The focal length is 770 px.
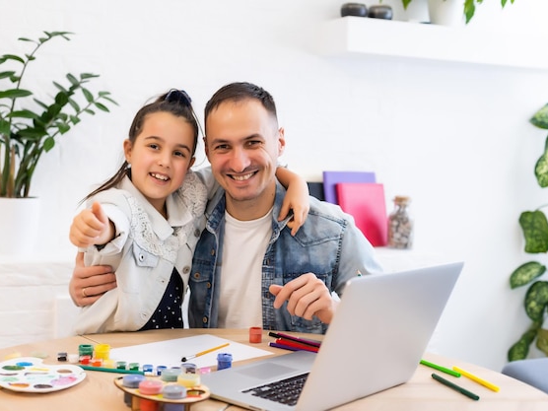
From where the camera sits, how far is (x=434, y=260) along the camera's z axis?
3308 millimetres

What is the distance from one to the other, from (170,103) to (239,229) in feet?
1.20

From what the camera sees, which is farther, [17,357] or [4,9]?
[4,9]

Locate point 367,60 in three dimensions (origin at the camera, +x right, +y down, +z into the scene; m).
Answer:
(0.41, -0.64, 3.41)

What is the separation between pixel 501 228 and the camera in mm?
3828

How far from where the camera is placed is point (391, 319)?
1231 millimetres

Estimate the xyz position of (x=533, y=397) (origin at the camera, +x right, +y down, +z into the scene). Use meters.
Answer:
(0.45, 0.33, 1.33)

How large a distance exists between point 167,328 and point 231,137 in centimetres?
49

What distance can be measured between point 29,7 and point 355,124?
146 centimetres

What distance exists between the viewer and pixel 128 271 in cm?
174

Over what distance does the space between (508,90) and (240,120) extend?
2.29 m

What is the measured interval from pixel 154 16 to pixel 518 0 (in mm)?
1832

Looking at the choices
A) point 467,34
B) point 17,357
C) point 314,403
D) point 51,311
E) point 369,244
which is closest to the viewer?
point 314,403

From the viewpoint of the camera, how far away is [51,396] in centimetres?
121

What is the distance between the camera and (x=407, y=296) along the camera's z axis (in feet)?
4.04

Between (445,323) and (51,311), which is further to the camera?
(445,323)

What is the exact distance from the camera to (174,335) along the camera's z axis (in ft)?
5.57

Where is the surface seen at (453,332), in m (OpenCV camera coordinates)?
(0.88, 0.62, 3.77)

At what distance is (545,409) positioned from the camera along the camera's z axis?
4.14 feet

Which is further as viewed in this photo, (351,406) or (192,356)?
(192,356)

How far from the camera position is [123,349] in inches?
60.7

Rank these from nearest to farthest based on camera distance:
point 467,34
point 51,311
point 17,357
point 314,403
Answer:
point 314,403
point 17,357
point 51,311
point 467,34

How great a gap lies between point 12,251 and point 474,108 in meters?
2.23
